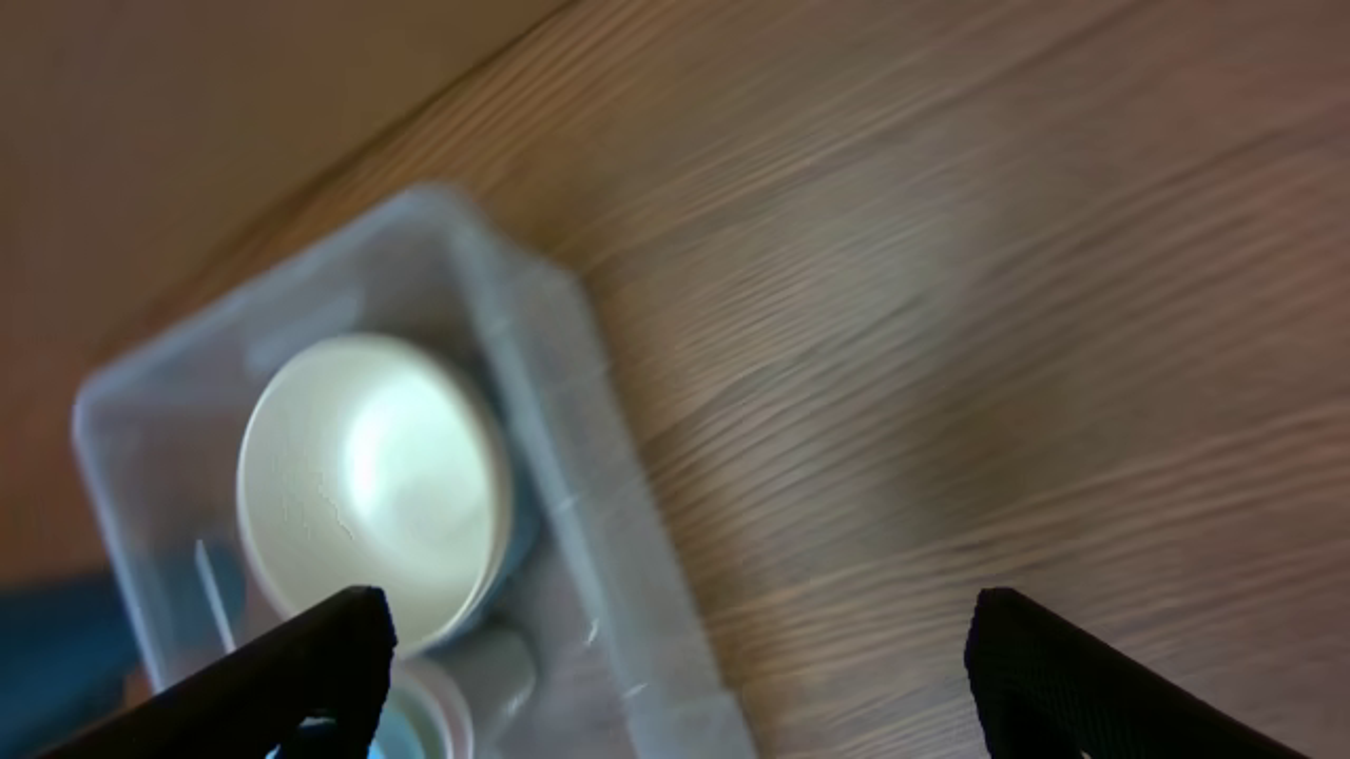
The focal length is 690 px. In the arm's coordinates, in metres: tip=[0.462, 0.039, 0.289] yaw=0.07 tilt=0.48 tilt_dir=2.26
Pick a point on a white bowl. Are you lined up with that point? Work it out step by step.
White bowl: pixel (372, 485)
Spot straight below the gripper: (828, 421)
Offset right in the picture ≈ -0.273 m
Offset up in the picture ≈ -0.047 m
Picture right, in the arm's axes = (cos(yaw), sin(yaw)) = (cos(0.07), sin(0.07)) = (0.998, 0.070)
Picture up, in the arm's axes = (-sin(yaw), cos(yaw)) = (-0.070, 0.998)
Move = offset right · picture right + offset up · picture up = -0.273 · (0.998, 0.070) + (-0.047) · (-0.070, 0.998) = (-0.269, -0.066) m
Goal = tip + move = (0.462, 0.039) + (-0.269, -0.066) = (0.193, -0.027) m
Distance to move = √((-0.269)² + (-0.066)²) = 0.277 m
Lined up (within 0.02 m)? 0.277 ≥ 0.02, so no
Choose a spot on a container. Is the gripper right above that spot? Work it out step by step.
Container: pixel (414, 275)
Spot straight below the gripper: (828, 421)
Offset right in the picture ≈ -0.196 m
Offset up in the picture ≈ 0.075 m
Picture right, in the arm's axes = (cos(yaw), sin(yaw)) = (cos(0.07), sin(0.07)) = (0.998, 0.070)
Picture up, in the arm's axes = (-sin(yaw), cos(yaw)) = (-0.070, 0.998)
Move = offset right · picture right + offset up · picture up = -0.196 · (0.998, 0.070) + 0.075 · (-0.070, 0.998) = (-0.201, 0.061) m
Goal = tip + move = (0.462, 0.039) + (-0.201, 0.061) = (0.261, 0.100) m
Distance to move = √((-0.201)² + 0.061²) = 0.210 m
Lined up (within 0.02 m)? 0.210 ≥ 0.02, so no
